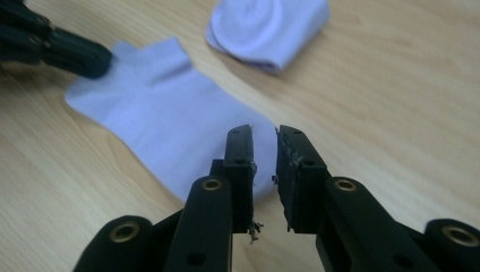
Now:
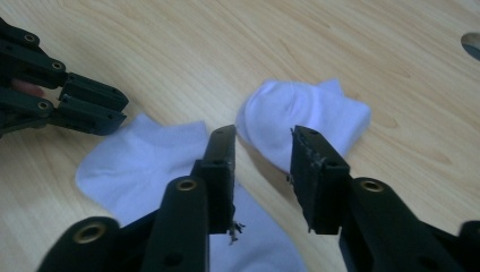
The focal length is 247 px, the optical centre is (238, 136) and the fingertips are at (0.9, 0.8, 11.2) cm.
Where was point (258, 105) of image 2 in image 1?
[222, 14]
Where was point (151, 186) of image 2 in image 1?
[136, 100]
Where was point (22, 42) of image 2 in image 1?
out of view
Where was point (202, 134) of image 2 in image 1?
[176, 48]
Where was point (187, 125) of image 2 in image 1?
[161, 43]
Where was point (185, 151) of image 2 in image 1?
[164, 65]
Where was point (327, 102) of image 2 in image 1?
[287, 3]
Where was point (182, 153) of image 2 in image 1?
[162, 67]
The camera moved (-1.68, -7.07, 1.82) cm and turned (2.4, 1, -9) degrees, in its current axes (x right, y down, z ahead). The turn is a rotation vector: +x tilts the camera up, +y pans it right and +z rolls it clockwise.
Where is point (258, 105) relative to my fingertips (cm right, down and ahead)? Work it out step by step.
Match in image 1: (222, 14)
Lens distortion: small
Without the rotation = (222, 14) rotated by (-2.4, -1, 9) degrees = (236, 25)
Disparity in y = 25 - 105 = -80 px
Pixels from centre = 25 - 136 = -111 px
Depth = (focal length * move down - pixels from centre * move ahead) / disparity = (247 * (-7.07) - (-111) * 1.82) / (-80) = (-1746.29 - (-202.02)) / (-80) = -1544.27 / (-80) = 19.3 cm
Right of the camera = (x - centre x) * depth / focal length = (258 - 238) * 19.3 / 247 = 1.6 cm
Down from the camera = (y - centre y) * depth / focal length = (105 - 136) * 19.3 / 247 = -2.4 cm
Offset = (right, down, depth) - fingertips = (1.6, -2.4, 19.3) - (0.9, 0.8, 11.2) = (0.7, -3.2, 8.1) cm
If I closed now, would that point be between the fingertips? no
